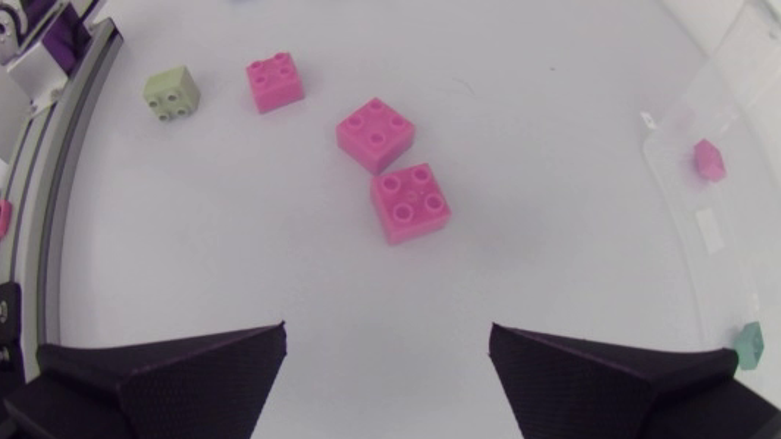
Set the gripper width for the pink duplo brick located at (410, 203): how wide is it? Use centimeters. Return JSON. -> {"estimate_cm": 3.2}
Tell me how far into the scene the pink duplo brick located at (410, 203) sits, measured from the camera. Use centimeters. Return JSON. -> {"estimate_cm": 16.2}
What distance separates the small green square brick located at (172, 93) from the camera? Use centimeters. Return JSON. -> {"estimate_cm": 16.4}
